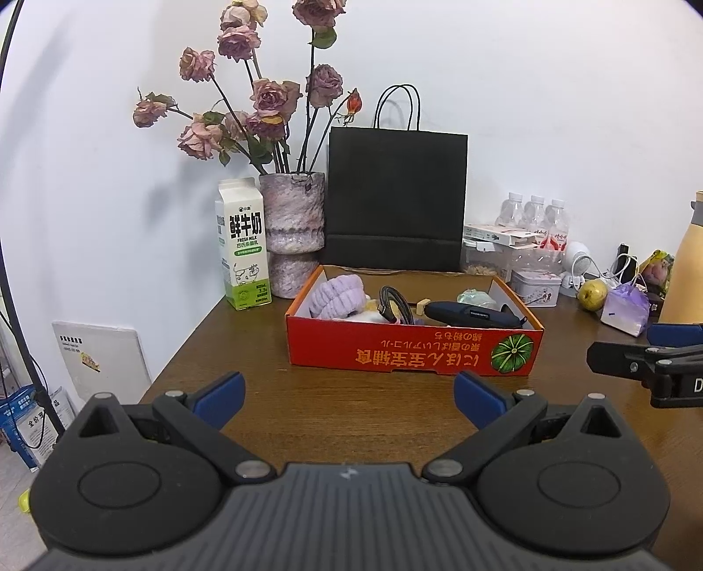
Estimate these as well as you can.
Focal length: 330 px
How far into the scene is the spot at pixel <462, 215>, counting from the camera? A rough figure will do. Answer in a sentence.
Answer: It's about 57 centimetres away.
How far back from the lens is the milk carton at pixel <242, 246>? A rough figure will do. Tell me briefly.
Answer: About 54 centimetres.
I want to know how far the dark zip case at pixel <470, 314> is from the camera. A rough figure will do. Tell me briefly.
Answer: About 42 centimetres.
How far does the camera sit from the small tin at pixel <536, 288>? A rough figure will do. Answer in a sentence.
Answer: That's 60 centimetres.
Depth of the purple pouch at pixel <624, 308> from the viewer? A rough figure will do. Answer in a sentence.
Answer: The depth is 48 centimetres.
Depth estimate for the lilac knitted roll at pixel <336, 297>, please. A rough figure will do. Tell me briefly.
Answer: About 43 centimetres.
